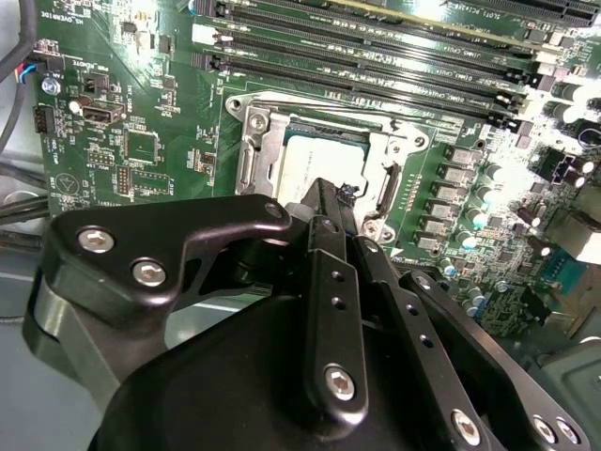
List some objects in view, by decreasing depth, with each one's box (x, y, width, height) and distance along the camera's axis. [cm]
black cable: [0, 208, 50, 18], 21.7 cm
black cable: [0, 196, 48, 20], 21.5 cm
black cable: [0, 163, 46, 27], 21.2 cm
green motherboard: [31, 0, 570, 335], 18.8 cm
black RAM slot: [219, 55, 269, 66], 17.2 cm
black RAM slot: [397, 23, 135, 36], 16.7 cm
black RAM slot: [232, 33, 266, 71], 16.6 cm
black RAM slot: [232, 9, 274, 71], 16.3 cm
black cable: [0, 0, 38, 82], 15.5 cm

